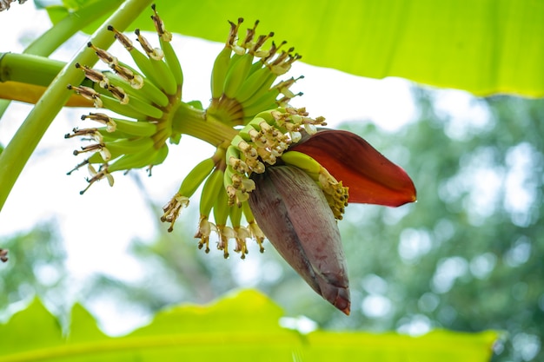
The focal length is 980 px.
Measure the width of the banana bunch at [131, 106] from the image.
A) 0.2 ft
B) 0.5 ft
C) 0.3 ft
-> B
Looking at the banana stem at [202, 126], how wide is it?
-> 0.1 ft
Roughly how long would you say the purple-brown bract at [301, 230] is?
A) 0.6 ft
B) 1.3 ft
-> A
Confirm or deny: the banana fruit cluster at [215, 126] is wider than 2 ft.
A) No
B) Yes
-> A
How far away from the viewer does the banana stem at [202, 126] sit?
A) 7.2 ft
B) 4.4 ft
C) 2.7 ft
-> B
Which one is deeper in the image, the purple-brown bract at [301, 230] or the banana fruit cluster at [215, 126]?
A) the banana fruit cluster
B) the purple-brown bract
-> A
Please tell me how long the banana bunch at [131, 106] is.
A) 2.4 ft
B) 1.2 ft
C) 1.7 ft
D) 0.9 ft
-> D
